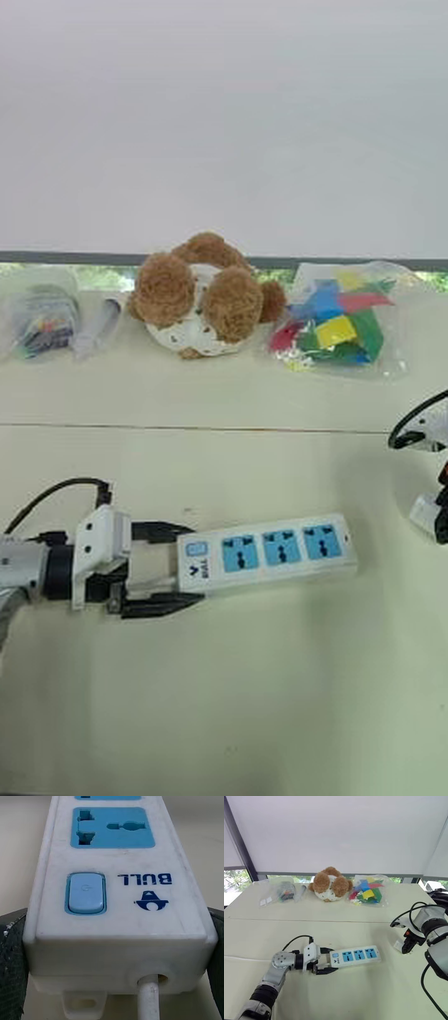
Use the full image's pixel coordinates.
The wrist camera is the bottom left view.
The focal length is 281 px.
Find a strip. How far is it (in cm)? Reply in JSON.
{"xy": [109, 851], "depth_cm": 10.4}
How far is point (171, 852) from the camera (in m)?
0.103
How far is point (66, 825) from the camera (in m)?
0.119
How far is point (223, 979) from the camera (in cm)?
7.8
